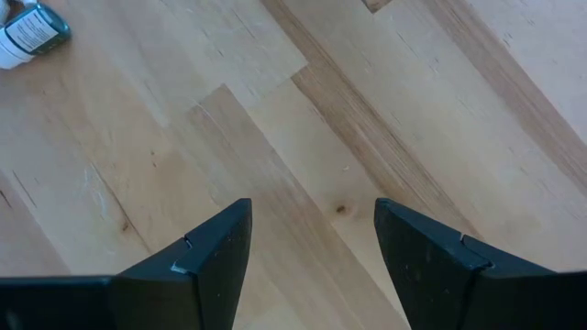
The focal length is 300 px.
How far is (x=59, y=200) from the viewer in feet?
0.550

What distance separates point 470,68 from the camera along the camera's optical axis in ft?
0.522

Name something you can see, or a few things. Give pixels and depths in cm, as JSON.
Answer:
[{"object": "bottle", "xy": [27, 33], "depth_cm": 15.7}]

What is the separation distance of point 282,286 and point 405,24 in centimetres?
15.6

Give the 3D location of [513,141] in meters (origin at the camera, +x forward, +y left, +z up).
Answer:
(0.157, -0.116, 0.012)

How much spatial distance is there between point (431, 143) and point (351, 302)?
94mm

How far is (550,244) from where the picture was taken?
15.3 centimetres

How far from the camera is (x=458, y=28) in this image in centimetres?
16.0

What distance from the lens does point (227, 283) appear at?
0.258 ft

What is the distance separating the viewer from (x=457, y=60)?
160 millimetres

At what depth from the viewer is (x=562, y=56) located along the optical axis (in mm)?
157

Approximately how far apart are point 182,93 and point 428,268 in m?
0.148

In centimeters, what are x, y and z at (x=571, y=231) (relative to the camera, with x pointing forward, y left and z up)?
(15.3, -14.4, -3.5)

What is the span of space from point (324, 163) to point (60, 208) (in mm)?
150

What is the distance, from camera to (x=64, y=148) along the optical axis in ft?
0.554
